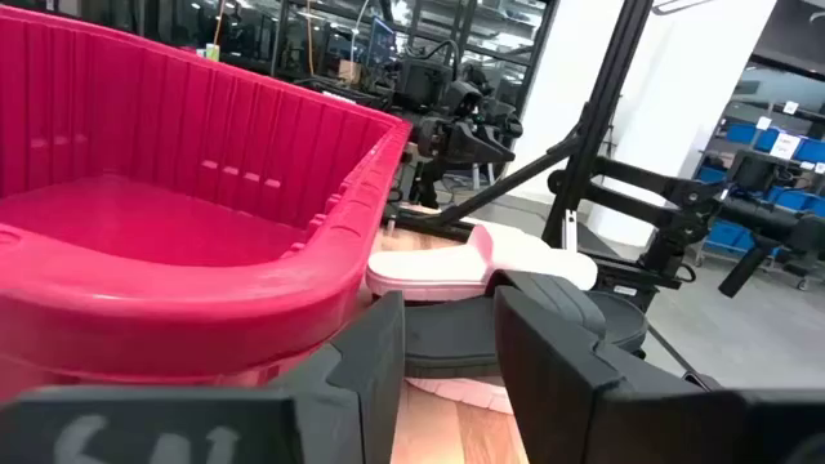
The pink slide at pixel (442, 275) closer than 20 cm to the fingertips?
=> No
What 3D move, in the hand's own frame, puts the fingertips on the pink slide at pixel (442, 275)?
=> Right by 1.8 cm, then down by 13.6 cm, then forward by 31.0 cm
